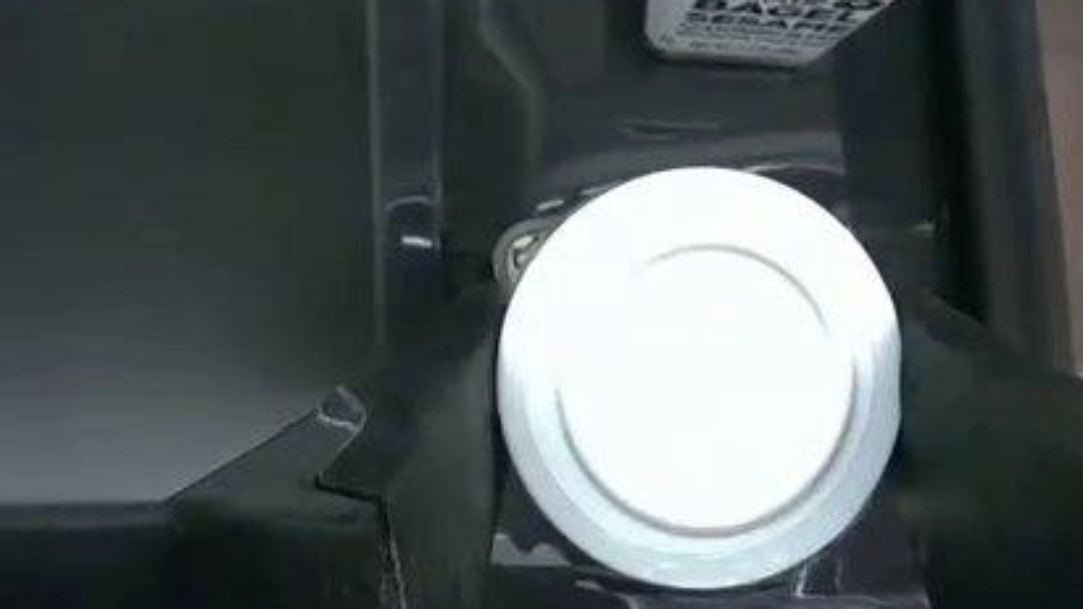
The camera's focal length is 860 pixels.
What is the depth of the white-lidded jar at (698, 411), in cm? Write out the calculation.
Physical span ≈ 4.6 cm
Endpoints: (698, 170), (698, 589)
Span in pixels = 589 - 170 = 419 px
Distance = focal length * physical span / span in pixels = 860 * 4.6 / 419 = 9.4 cm
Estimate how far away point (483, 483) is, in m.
0.09
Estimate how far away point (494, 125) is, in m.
0.20
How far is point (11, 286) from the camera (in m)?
0.19
